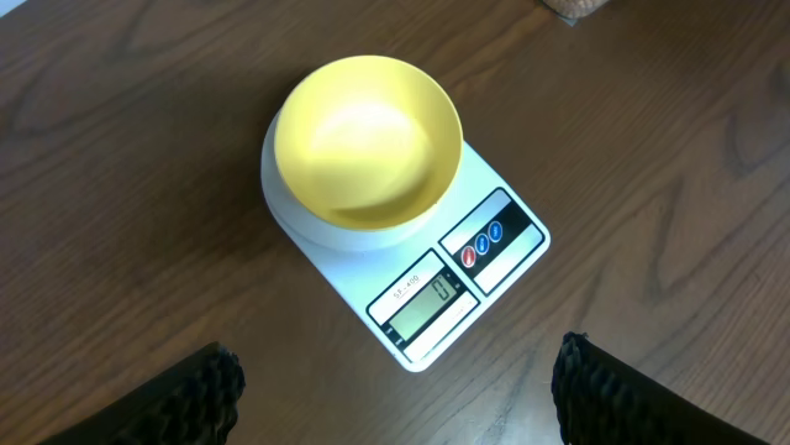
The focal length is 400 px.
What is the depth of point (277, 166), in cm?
24.9
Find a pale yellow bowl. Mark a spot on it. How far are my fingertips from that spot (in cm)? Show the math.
Where the fingertips would meet: pixel (394, 365), depth ≈ 9.5 cm
Pale yellow bowl: pixel (368, 137), depth ≈ 29.8 cm
Ahead = object depth - fingertip depth = 29.8 - 9.5 = 20.3 cm
Right of the fingertips ≈ -2.1 cm
Down from the fingertips ≈ -9.7 cm
Straight-line distance = √(ahead² + right² + down²) = √(20.3² + (-2.1)² + (-9.7)²) = 22.6 cm
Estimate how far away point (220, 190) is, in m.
0.329
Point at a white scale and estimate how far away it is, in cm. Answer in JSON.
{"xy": [421, 276], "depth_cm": 29.8}
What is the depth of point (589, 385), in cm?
8.2
